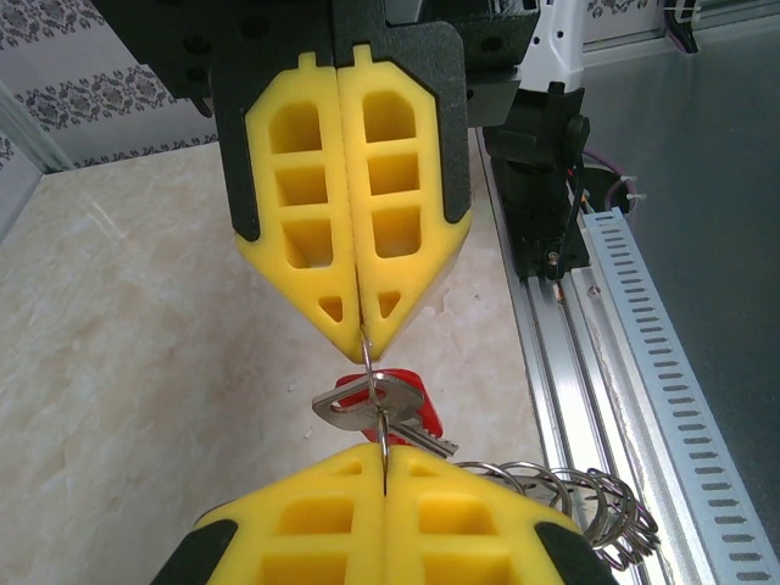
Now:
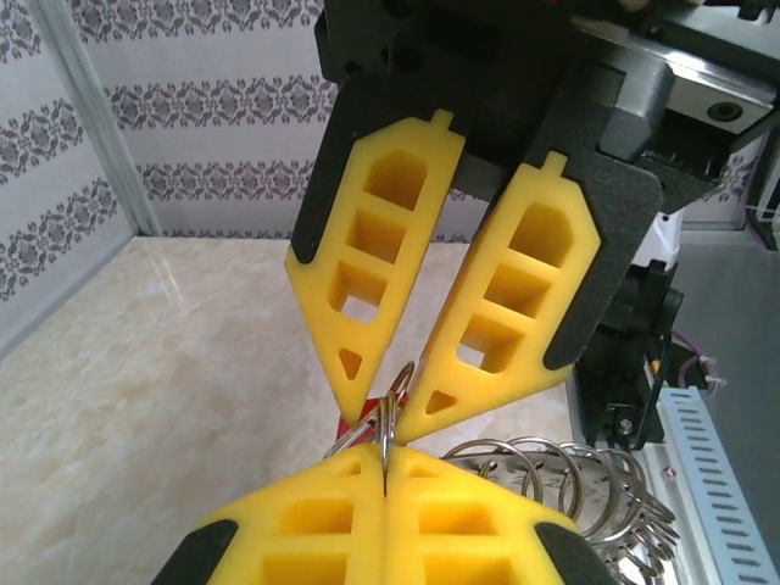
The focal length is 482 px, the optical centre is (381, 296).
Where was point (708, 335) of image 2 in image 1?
[629, 154]
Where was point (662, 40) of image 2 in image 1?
out of view
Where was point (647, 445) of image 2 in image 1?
[575, 270]
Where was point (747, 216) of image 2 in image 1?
[666, 19]
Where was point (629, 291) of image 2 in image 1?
[531, 121]
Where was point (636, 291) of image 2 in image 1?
[540, 120]
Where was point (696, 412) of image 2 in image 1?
[618, 231]
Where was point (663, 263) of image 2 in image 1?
[562, 84]
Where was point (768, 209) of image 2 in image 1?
[686, 7]
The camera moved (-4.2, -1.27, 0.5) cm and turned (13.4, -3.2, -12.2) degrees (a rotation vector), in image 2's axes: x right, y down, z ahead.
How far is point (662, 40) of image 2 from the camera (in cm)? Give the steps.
Same point in image 1: out of view, so can't triangulate
Depth ≈ 9.4 cm
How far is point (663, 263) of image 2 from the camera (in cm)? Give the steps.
Same point in image 1: (562, 84)
Lens distortion: small
Without the rotation = (562, 84) rotated by (-13.4, 3.2, 12.2) degrees = (609, 247)
Parallax in x = 609 - 663 = -54 px
Pixels from centre = 609 - 381 = 228 px
Depth = (focal length · move right - pixels from centre · move ahead) / parallax = (482 · (-4.2) - 228 · 0.5) / (-54) = (-2024.4 - 114) / (-54) = -2138.4 / (-54) = 39.6 cm
